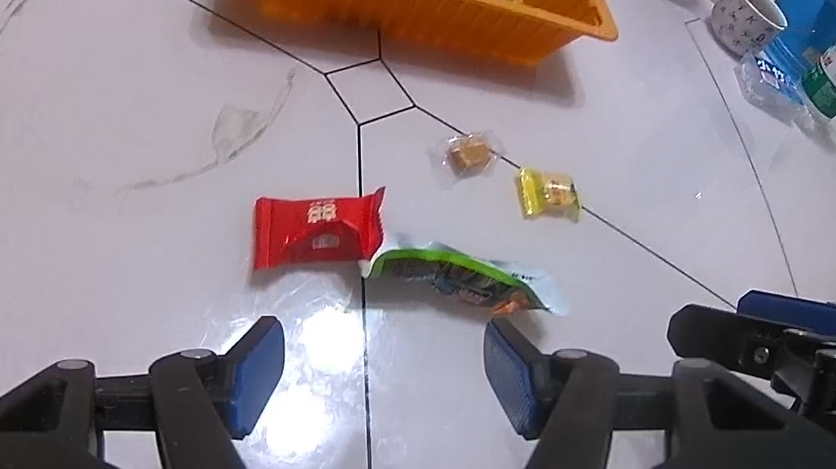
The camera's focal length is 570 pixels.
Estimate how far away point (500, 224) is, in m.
0.341
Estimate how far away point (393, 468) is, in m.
0.248
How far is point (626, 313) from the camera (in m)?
0.332
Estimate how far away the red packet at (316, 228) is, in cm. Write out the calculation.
Actual size ≈ 6.3 cm
Opposite edges: (255, 234), (380, 223)
Size in pixels = √((380 - 255)² + (234 - 223)²) = 125 px
Distance from the camera = focal length × actual size / size in pixels = 570 × 6.3 / 125 = 28.7 cm
